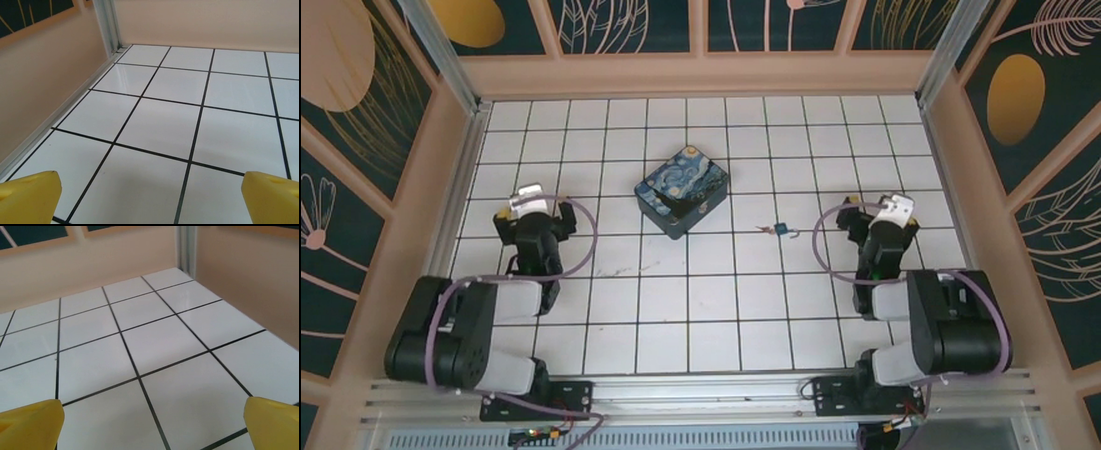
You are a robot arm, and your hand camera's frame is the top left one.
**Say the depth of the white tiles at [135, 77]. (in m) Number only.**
0.356

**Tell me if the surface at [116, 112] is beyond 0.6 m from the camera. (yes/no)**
no

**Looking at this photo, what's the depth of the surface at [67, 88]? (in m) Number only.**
0.363

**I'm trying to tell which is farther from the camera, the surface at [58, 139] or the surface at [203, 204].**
surface at [58, 139]

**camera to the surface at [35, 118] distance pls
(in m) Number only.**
0.304

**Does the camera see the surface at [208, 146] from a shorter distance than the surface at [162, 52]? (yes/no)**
yes

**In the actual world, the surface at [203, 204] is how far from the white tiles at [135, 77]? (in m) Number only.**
0.251

